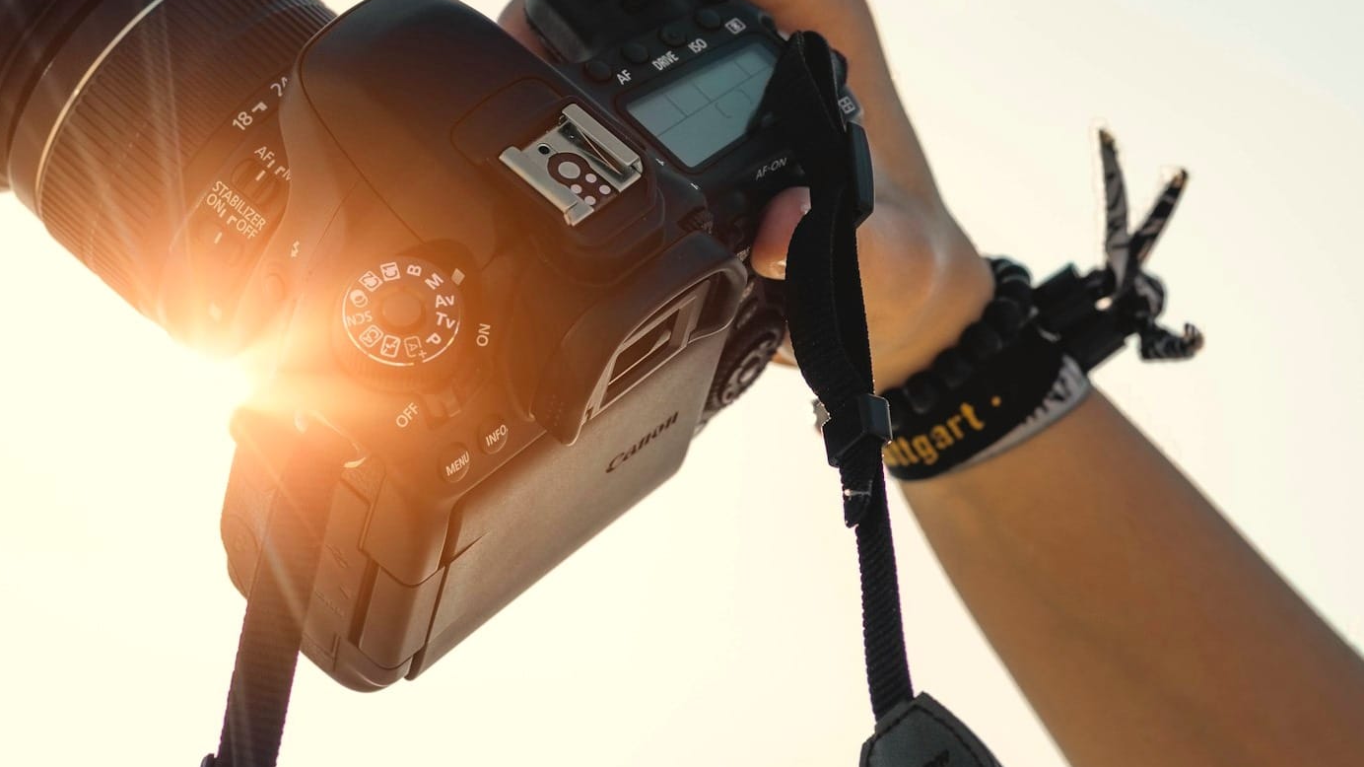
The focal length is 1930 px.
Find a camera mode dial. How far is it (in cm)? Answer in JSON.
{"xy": [403, 313], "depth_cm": 29.4}
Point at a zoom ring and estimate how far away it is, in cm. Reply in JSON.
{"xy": [167, 117], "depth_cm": 38.1}
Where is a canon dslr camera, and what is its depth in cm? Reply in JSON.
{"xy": [367, 209], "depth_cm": 31.2}
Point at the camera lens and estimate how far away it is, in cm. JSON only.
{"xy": [103, 51], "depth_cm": 39.1}
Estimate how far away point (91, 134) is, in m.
0.388
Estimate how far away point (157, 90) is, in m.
0.384
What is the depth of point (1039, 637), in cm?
41.9
